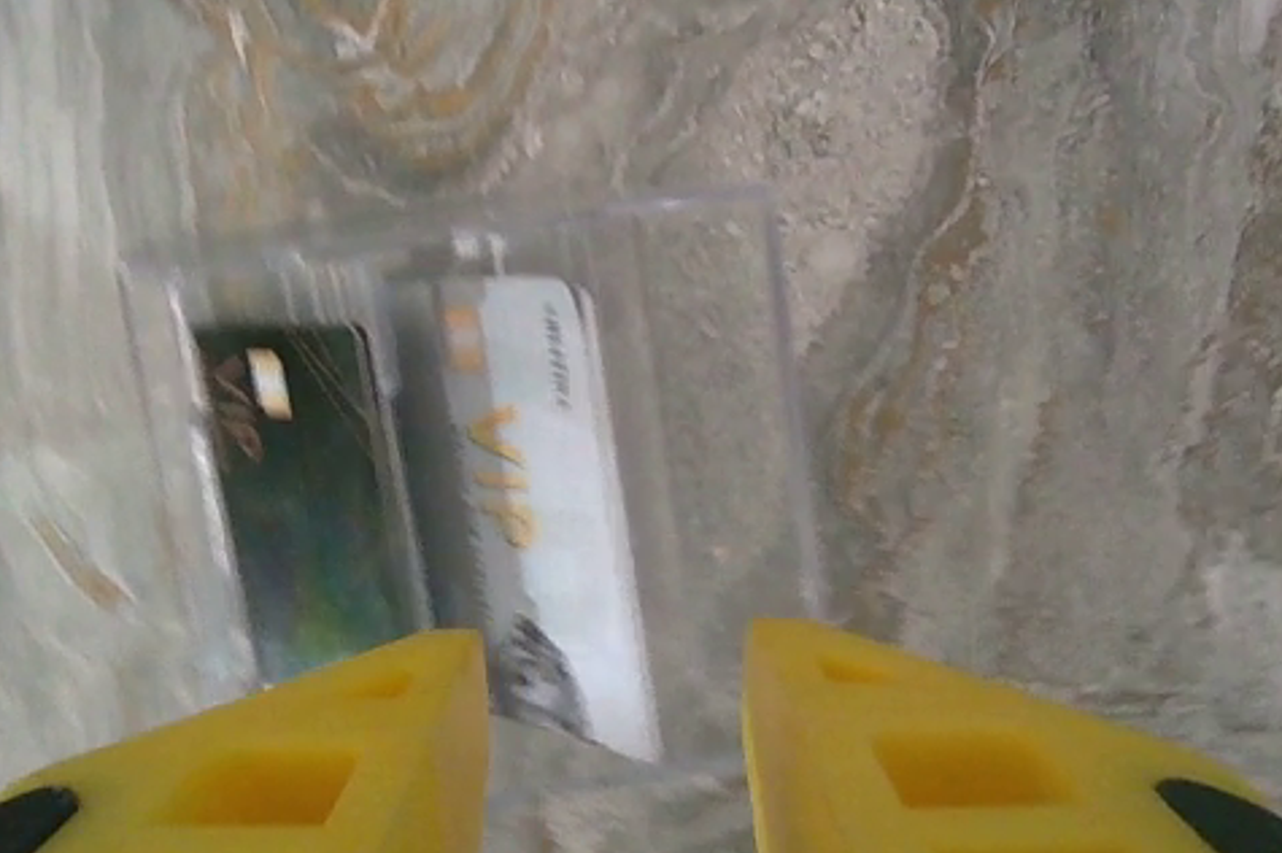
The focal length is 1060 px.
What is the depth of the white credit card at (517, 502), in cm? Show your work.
Physical size ≈ 8.2 cm
Endpoints: (482, 279), (554, 727)
Size in pixels = √((554 − 482)² + (727 − 279)²) = 454 px
Distance from the camera = focal length × physical size ÷ size in pixels = 1060 × 8.2 ÷ 454 = 19.1 cm
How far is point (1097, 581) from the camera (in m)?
0.27
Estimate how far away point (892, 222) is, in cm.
24.9
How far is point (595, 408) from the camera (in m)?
0.18
